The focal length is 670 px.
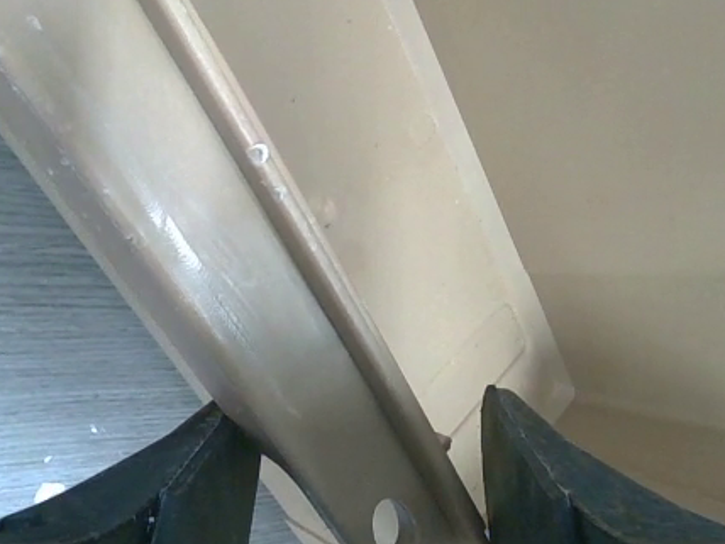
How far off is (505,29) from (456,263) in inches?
4.25

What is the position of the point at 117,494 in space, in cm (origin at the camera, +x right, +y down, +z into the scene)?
(-3.2, 2.9, 8.4)

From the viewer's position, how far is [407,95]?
308 millimetres

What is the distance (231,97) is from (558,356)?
0.32m

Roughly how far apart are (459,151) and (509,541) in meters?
0.24

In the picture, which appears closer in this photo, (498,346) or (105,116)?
(105,116)

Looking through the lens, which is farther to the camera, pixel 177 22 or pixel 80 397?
pixel 80 397

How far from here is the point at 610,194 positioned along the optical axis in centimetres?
30.5

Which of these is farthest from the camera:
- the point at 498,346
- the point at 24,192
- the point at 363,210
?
the point at 498,346

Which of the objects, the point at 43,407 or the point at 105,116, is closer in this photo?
the point at 105,116

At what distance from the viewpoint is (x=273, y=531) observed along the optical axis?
29.7 centimetres

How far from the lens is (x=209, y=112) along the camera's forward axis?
0.308ft

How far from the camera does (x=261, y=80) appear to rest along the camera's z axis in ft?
0.88

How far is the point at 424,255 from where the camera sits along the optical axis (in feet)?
1.05

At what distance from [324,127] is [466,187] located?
0.08 m

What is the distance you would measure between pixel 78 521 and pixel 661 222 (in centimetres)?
27.9

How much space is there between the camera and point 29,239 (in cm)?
23.4

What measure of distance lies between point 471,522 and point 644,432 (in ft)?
0.87

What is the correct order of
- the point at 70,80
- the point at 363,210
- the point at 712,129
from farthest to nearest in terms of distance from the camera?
the point at 363,210 > the point at 712,129 > the point at 70,80

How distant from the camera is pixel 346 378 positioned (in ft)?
0.35

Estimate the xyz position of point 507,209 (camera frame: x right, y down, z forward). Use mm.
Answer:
(74, -32, 342)

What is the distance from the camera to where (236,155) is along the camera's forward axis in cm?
9.6

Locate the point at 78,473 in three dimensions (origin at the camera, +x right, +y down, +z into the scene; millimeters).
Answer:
(-107, 76, 246)
